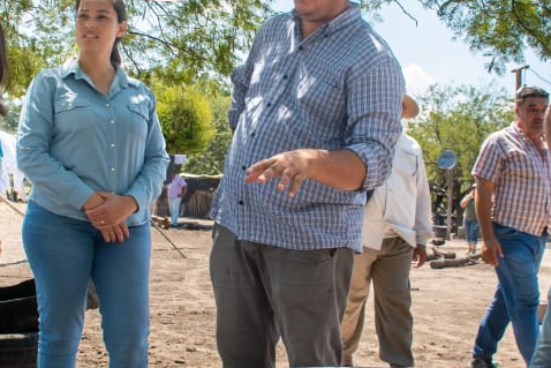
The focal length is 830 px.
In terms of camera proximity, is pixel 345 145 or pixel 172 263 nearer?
pixel 345 145

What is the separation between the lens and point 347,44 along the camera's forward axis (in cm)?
297

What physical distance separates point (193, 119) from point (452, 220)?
585 inches

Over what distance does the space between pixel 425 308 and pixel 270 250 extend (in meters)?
6.97

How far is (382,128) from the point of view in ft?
8.95

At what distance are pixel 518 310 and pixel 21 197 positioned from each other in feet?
113

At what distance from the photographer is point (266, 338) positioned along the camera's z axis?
3145 mm

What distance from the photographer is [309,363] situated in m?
2.90

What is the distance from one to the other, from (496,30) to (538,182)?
1.16 meters

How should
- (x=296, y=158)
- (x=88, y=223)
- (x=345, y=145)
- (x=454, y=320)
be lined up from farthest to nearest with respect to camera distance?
(x=454, y=320) > (x=88, y=223) > (x=345, y=145) > (x=296, y=158)

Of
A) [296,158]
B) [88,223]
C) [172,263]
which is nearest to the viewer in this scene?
[296,158]

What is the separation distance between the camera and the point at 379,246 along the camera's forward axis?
522 cm

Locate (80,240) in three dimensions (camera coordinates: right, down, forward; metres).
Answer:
(-0.82, 0.24, 3.46)

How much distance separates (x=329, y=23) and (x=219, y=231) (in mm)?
884

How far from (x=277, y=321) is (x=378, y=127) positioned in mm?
810

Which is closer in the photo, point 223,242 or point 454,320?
point 223,242

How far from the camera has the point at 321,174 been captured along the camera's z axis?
2.35 m

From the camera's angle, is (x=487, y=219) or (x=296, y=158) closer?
(x=296, y=158)

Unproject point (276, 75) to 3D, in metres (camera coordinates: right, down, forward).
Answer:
(0.00, -0.40, 3.09)

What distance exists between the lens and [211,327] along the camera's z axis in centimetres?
749

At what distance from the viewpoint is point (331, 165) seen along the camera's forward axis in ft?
7.79

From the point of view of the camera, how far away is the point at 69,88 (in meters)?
3.59

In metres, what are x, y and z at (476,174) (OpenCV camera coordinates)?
(1.31, -0.06, 5.47)
